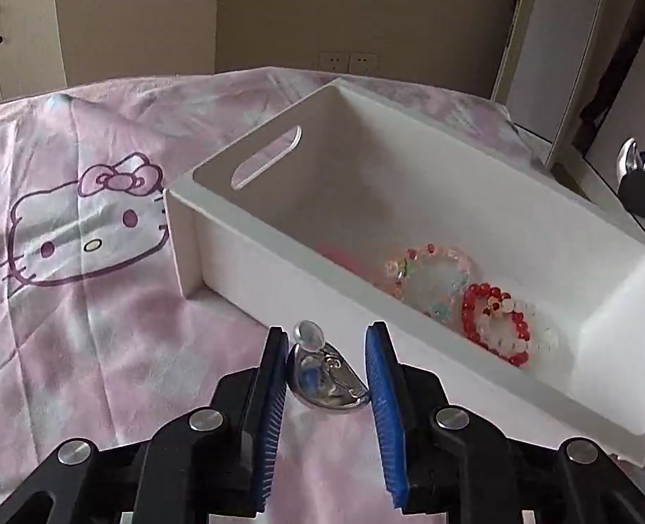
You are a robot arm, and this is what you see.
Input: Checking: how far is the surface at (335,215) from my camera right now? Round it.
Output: Depth: 37 cm.
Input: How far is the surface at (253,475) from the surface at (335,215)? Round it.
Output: About 31 cm, straight-line.
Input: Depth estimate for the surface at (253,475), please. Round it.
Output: I'd estimate 7 cm.
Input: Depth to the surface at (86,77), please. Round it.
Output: Depth: 85 cm.
